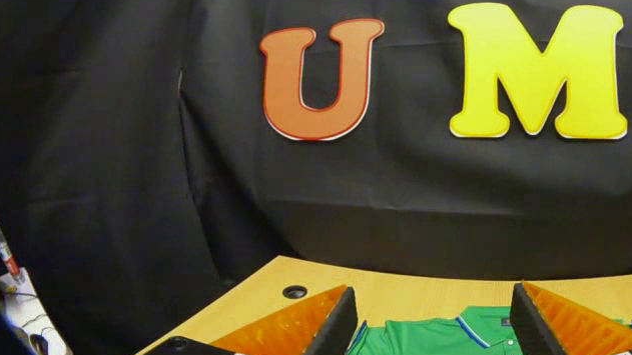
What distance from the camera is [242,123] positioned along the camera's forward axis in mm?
773

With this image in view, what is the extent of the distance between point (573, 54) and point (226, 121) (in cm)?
78.2

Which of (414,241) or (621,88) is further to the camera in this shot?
(414,241)

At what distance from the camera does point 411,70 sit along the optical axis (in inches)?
22.47

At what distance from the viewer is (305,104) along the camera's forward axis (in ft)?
2.31

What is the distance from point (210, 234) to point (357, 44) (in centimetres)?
67.3

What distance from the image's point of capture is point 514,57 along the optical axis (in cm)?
45.7

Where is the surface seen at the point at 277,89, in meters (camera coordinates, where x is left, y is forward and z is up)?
(0.101, 0.732, 0.227)

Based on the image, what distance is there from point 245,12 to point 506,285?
977 mm

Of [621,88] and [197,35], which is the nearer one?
[621,88]

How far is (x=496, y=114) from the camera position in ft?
1.63

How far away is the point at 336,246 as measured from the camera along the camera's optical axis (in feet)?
2.37

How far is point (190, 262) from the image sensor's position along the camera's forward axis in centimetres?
83.5

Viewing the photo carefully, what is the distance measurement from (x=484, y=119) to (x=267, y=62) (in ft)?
1.73

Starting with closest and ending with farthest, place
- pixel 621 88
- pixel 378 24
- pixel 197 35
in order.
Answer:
pixel 621 88 < pixel 378 24 < pixel 197 35

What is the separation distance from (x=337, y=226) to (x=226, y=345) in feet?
2.00

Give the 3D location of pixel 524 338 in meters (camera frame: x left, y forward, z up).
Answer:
(-0.080, 0.100, -0.083)

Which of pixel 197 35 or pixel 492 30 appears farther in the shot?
pixel 197 35

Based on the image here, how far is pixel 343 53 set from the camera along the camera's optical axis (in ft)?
2.10

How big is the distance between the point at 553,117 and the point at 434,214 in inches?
12.40

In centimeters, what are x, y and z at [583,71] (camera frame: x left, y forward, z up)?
(-45.7, 39.1, 22.2)

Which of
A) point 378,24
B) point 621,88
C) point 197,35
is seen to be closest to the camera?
point 621,88

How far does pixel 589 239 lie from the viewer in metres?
0.45
